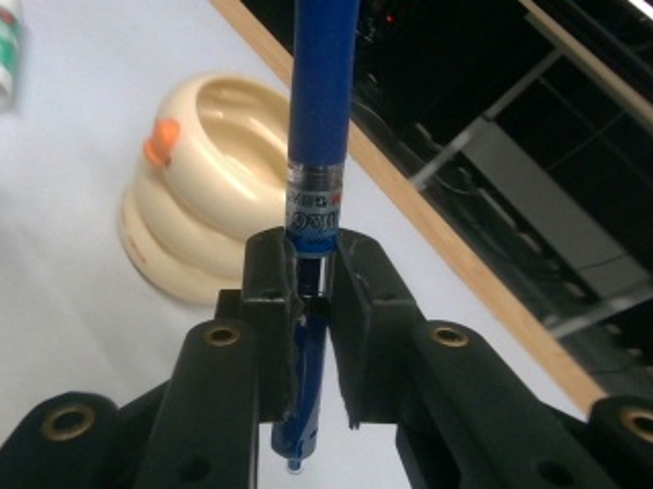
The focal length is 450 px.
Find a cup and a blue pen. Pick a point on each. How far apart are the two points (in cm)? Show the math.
Cup: at (215, 194), depth: about 19.1 cm
Blue pen: at (319, 123), depth: about 7.5 cm
Gap in the image plane: about 3.0 cm
Depth gap = 19.1 - 7.5 = 11.6 cm
Straight-line distance = sqrt(gap in the image plane^2 + depth gap^2) = sqrt(3.0^2 + 11.6^2) = 12.0 cm
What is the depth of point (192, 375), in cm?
6.0
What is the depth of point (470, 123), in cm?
160.0
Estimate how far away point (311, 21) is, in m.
0.070
